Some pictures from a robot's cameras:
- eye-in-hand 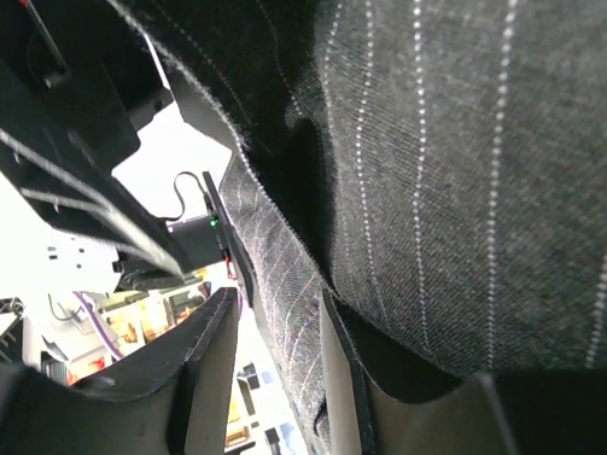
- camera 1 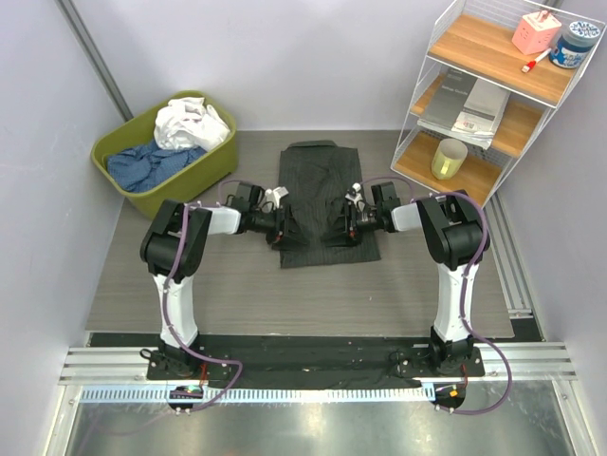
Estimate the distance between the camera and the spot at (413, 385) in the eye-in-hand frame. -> It's 7.2 centimetres away.
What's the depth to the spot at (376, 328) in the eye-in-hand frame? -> The depth is 10.6 centimetres.
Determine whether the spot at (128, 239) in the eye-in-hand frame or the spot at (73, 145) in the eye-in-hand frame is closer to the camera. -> That's the spot at (73, 145) in the eye-in-hand frame.
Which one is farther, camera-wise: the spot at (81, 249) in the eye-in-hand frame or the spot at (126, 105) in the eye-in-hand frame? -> I'd go with the spot at (81, 249) in the eye-in-hand frame.
